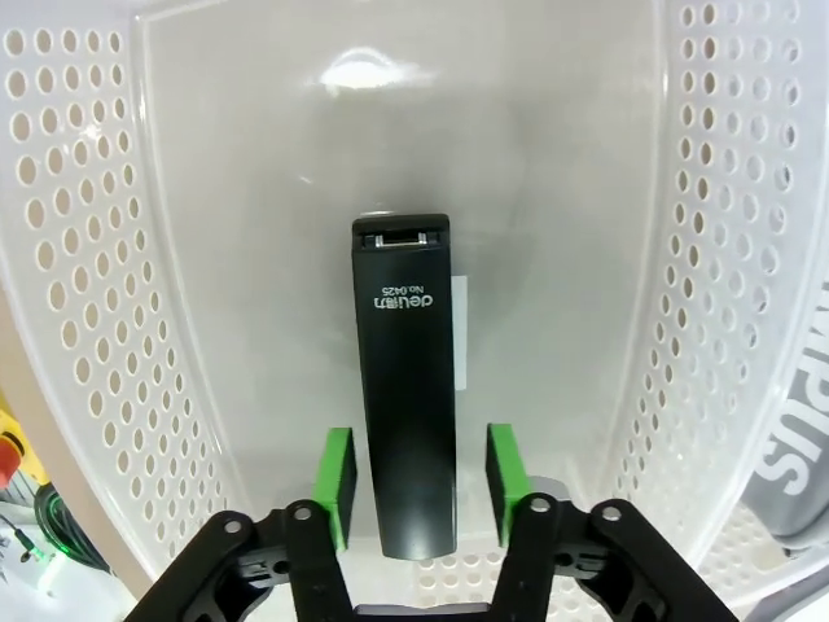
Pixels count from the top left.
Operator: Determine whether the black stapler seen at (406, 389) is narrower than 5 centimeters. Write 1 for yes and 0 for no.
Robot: 1
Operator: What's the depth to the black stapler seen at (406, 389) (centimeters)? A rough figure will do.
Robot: 13 centimeters
